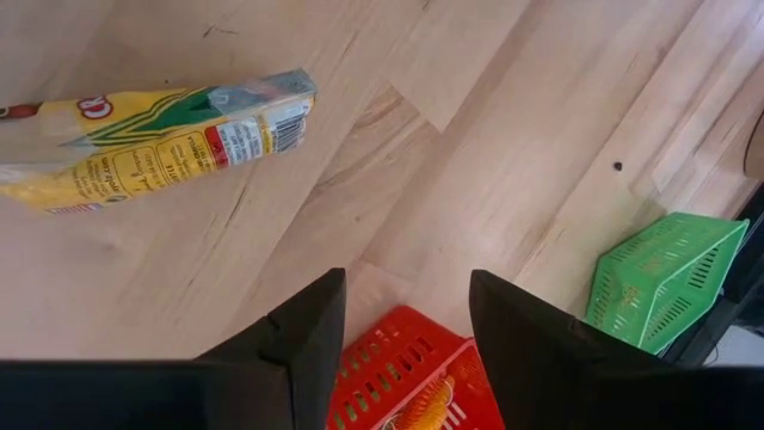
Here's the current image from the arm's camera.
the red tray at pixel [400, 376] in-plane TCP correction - Left: 0 mm and down: 88 mm.
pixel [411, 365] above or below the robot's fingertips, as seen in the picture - Below.
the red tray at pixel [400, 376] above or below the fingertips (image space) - Below.
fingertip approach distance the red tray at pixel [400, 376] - 58 mm.
